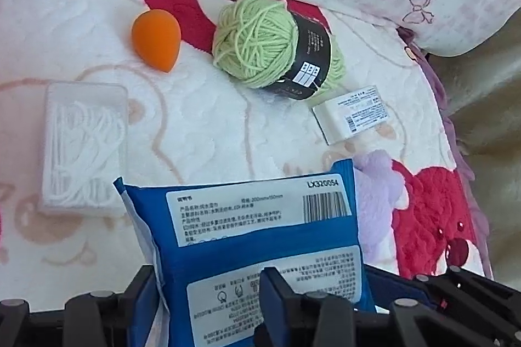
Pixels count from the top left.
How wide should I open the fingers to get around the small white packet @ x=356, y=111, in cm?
4.0
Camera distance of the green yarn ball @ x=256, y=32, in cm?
29.7
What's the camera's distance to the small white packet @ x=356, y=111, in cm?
38.4
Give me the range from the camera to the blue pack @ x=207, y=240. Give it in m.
0.151
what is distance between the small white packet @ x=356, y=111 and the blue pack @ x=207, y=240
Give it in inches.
11.4
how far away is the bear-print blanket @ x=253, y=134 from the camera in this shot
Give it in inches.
13.6
